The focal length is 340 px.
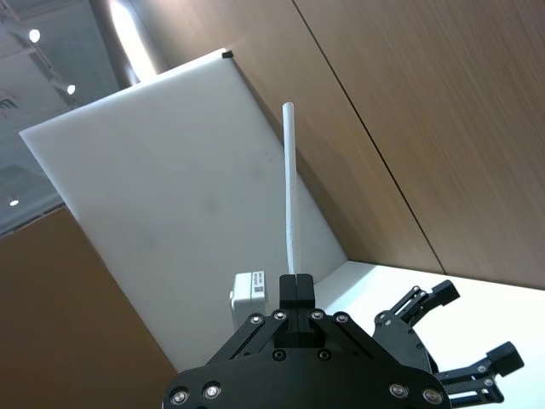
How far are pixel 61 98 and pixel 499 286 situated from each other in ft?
8.780

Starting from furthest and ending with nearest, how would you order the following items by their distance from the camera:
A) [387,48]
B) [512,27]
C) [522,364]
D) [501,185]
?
1. [387,48]
2. [501,185]
3. [512,27]
4. [522,364]

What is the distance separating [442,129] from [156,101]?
641mm

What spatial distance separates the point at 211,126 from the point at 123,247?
1.187ft

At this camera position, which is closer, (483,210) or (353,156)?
(483,210)

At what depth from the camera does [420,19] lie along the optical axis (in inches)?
15.88

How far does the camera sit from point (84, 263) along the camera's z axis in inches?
29.45

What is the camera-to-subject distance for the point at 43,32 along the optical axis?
2.279 meters

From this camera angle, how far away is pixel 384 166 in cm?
61.0

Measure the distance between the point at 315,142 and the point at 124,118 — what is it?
0.449 metres

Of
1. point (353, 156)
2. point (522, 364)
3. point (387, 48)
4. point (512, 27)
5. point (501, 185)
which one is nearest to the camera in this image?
point (522, 364)

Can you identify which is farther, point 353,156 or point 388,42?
point 353,156

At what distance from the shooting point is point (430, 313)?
0.558 meters

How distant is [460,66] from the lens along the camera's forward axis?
1.292ft

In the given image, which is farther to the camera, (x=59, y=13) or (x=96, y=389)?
(x=59, y=13)

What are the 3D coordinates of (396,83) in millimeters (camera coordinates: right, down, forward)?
(179, -178, 486)

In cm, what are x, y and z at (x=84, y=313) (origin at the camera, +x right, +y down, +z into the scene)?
(-42.4, 24.5, 74.2)

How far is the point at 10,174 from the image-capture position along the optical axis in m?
2.223

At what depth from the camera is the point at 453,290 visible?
0.976ft

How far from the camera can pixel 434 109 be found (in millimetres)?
456

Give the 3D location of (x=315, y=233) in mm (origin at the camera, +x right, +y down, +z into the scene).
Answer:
(115, 81, 929)

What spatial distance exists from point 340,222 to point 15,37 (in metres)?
2.615

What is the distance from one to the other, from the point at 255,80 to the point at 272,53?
0.135m
